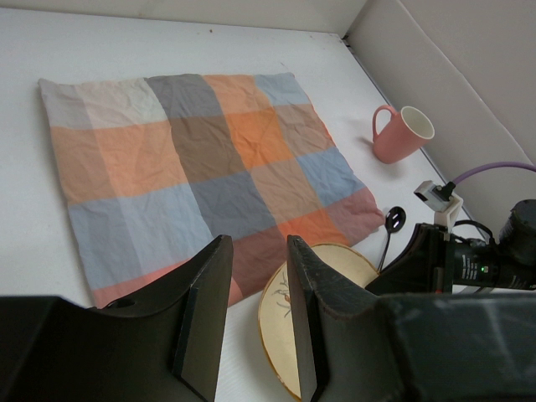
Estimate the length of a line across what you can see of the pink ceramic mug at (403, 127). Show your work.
Real size ≈ 9.9 cm
Edge pixels: (403, 107), (403, 157)
Apparent size = 157 - 107 = 50 px
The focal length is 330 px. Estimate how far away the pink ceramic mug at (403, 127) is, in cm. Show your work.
Distance from the camera = focal length × real size / apparent size = 330 × 9.9 / 50 = 65.3 cm
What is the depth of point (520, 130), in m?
0.671
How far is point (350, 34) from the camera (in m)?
0.927
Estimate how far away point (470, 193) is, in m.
0.776
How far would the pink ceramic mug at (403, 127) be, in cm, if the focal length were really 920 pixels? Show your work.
Distance from the camera = focal length × real size / apparent size = 920 × 9.9 / 50 = 182.2 cm
